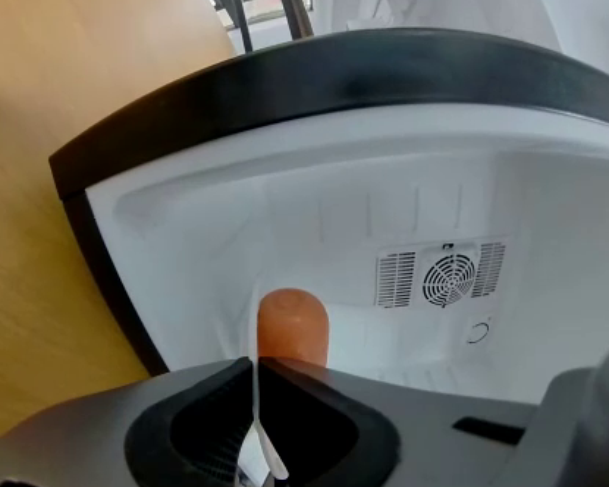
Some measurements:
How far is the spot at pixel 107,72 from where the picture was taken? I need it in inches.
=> 4.1
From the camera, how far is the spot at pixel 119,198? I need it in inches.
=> 2.5
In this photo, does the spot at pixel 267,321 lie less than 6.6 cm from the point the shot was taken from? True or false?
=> False.
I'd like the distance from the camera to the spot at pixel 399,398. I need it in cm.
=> 6.8
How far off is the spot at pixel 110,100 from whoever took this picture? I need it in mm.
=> 110
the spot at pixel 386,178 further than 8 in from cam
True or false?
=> True.
